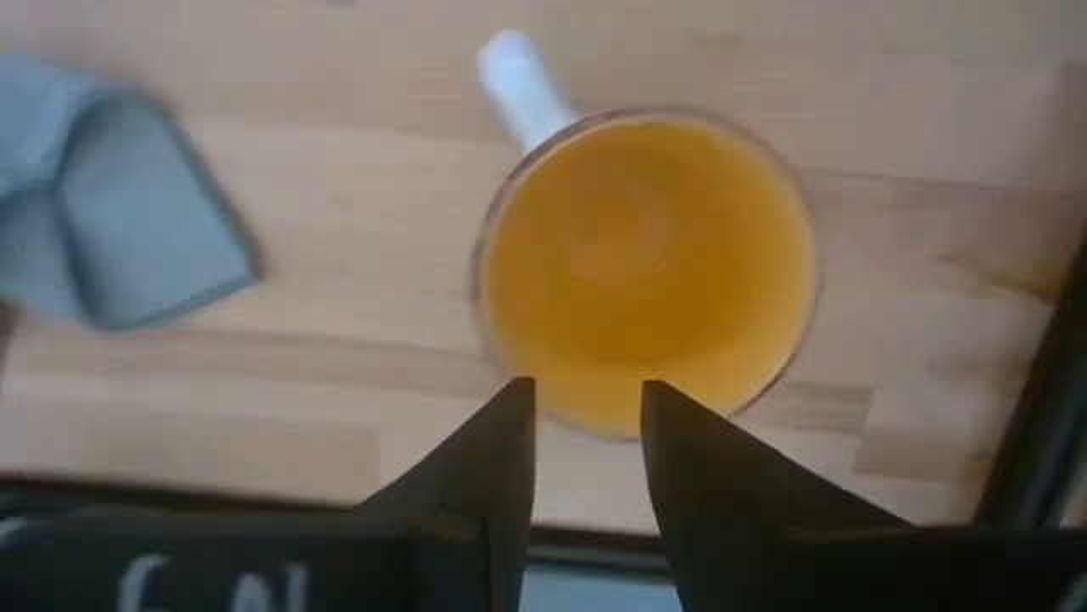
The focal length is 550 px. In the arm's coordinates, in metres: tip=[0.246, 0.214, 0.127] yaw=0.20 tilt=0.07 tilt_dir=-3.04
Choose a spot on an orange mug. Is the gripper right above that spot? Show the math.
Orange mug: pixel (647, 269)
Going straight down, the gripper lands at: (586, 242)
Gap right in the image ≈ 0.026 m
Gap up in the image ≈ -0.010 m
Image right, in the arm's axes = (cos(yaw), sin(yaw)) = (cos(0.20), sin(0.20)) = (0.980, 0.199)
Image up, in the arm's axes = (-sin(yaw), cos(yaw)) = (-0.199, 0.980)
Move = gap right × image right + gap up × image up = 0.026 × (0.980, 0.199) + (-0.010) × (-0.199, 0.980) = (0.027, -0.005) m
New position = tip + move = (0.246, 0.214) + (0.027, -0.005) = (0.273, 0.209) m
Length of the move = √(0.027² + (-0.005)²) = 0.027 m
Lined up (within 0.02 m)? 0.027 ≥ 0.02, so no
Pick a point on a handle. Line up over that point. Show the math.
Handle: pixel (530, 102)
Going straight down, the gripper lands at: (586, 242)
Gap right in the image ≈ -0.017 m
Gap up in the image ≈ 0.056 m
Image right, in the arm's axes = (cos(yaw), sin(yaw)) = (cos(0.20), sin(0.20)) = (0.980, 0.199)
Image up, in the arm's axes = (-sin(yaw), cos(yaw)) = (-0.199, 0.980)
Move = gap right × image right + gap up × image up = -0.017 × (0.980, 0.199) + 0.056 × (-0.199, 0.980) = (-0.028, 0.051) m
New position = tip + move = (0.246, 0.214) + (-0.028, 0.051) = (0.218, 0.265) m
Length of the move = √((-0.028)² + 0.051²) = 0.058 m
Lined up before the move (within 0.02 m)? 0.058 ≥ 0.02, so no
